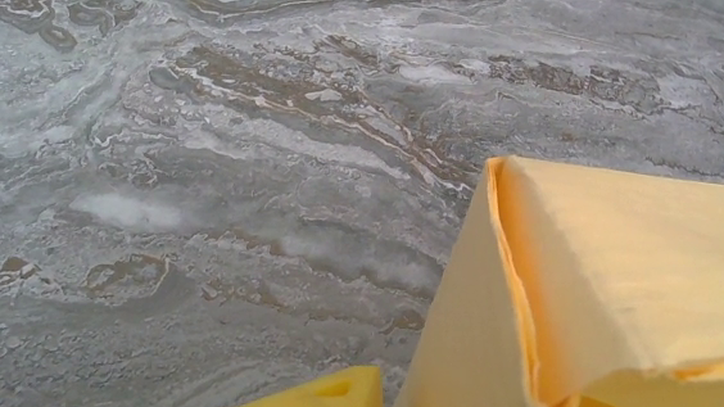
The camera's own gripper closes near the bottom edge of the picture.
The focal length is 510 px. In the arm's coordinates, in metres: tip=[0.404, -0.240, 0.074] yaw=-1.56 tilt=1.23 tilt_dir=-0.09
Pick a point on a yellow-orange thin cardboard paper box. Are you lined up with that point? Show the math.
Yellow-orange thin cardboard paper box: at (660, 298)
Spot straight below the gripper: (424, 393)
Error right in the picture ≈ 0.017 m
Error up in the picture ≈ -0.005 m (measured parallel to the ground, though from here the point appears above the landing spot)
Picture right, in the arm's axes = (cos(yaw), sin(yaw)) = (cos(-1.56), sin(-1.56)) = (0.011, -1.000)
Picture up, in the arm's axes = (-sin(yaw), cos(yaw)) = (1.000, 0.011)
Move = error right × picture right + error up × picture up = 0.017 × (0.011, -1.000) + (-0.005) × (1.000, 0.011) = (-0.005, -0.017) m
Goal = tip + move = (0.404, -0.240) + (-0.005, -0.017) = (0.399, -0.257) m
Distance to move = √((-0.005)² + (-0.017)²) = 0.018 m
Lined up (within 0.02 m)? 0.018 < 0.02, so yes
